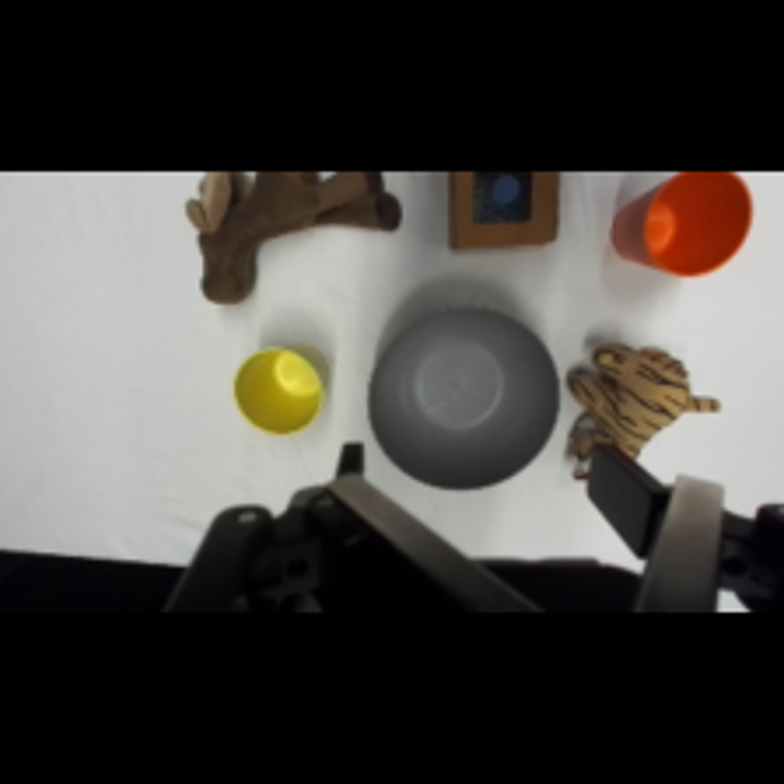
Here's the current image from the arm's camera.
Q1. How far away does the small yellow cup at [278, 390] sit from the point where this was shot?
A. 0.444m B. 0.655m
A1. A

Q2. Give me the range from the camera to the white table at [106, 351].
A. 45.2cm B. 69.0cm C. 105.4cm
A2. A

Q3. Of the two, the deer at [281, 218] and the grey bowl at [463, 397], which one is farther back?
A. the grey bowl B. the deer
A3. A

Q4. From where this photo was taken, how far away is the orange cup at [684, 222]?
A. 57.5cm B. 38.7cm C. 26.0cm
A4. B

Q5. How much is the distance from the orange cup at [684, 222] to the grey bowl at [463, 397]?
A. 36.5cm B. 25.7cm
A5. B

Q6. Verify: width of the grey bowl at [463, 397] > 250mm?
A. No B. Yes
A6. A

